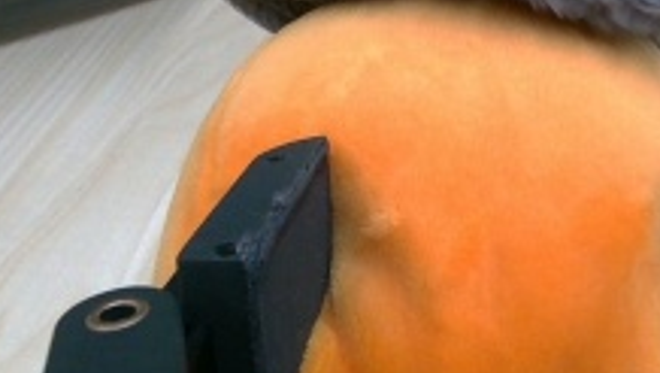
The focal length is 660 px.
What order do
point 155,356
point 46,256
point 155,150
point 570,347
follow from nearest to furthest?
point 155,356
point 570,347
point 46,256
point 155,150

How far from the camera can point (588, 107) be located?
0.091 metres

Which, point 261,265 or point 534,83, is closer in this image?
point 261,265

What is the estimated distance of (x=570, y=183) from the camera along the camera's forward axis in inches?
3.45

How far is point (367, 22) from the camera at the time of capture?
11.8cm

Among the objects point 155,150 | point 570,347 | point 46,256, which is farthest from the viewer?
point 155,150

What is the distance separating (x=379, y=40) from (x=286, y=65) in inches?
0.64

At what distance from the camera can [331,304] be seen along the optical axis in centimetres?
9.5

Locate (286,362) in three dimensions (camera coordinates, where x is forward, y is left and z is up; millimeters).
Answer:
(78, 5, -20)

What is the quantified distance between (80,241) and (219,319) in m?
0.177

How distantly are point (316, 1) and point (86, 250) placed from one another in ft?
0.419

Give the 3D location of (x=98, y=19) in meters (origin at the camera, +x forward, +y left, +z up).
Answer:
(0.315, 0.102, 0.076)

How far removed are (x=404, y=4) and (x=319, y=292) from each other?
63mm

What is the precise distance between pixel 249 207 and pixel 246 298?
13mm

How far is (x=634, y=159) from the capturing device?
0.089 meters

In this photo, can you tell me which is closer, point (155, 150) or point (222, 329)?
point (222, 329)

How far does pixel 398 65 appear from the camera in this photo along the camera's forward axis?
0.100m

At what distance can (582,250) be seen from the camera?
8.5 cm

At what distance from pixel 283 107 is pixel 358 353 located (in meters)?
0.039

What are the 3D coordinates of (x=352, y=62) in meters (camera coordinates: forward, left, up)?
(0.104, -0.004, 0.020)

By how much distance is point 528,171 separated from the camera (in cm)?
8.9

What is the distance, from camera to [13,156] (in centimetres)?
26.6
